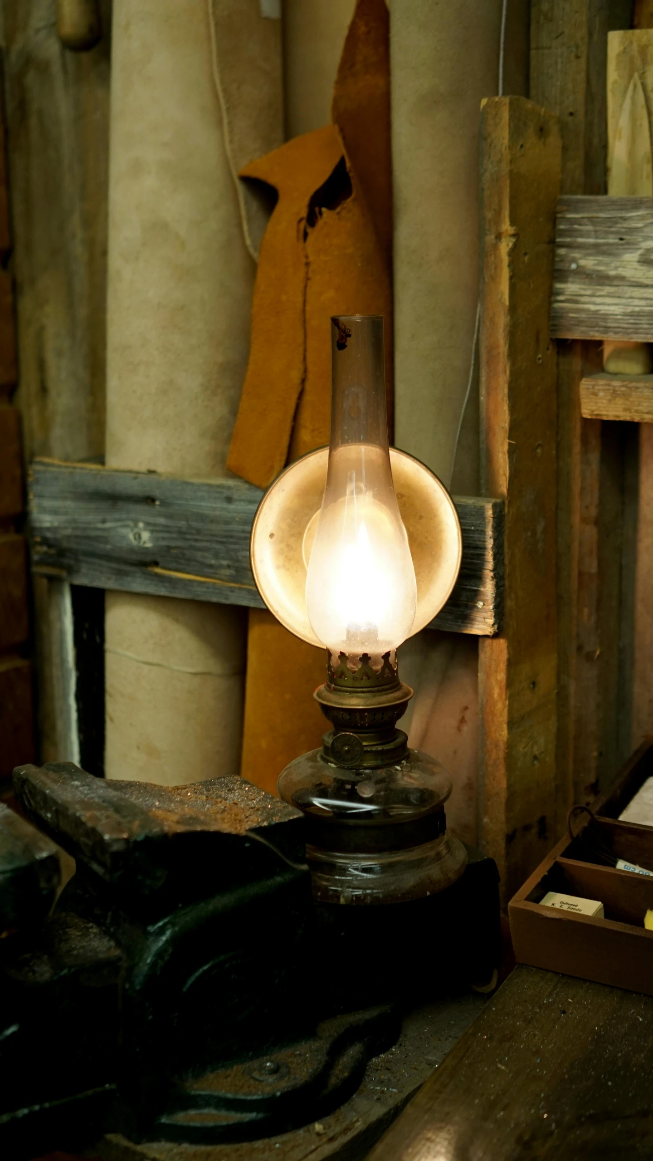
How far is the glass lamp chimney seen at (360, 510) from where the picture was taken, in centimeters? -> Roughly 128.7 centimeters from the viewpoint.
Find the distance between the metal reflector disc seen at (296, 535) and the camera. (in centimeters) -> I'd say 136.2 centimeters.
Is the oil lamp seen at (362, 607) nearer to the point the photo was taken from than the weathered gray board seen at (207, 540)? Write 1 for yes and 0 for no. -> 1
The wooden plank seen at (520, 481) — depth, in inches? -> Estimated at 56.8 inches.
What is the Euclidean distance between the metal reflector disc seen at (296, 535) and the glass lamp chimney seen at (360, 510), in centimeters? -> Around 9.0 centimeters, point to point.
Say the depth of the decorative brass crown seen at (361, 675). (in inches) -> Somewhere near 50.7 inches.
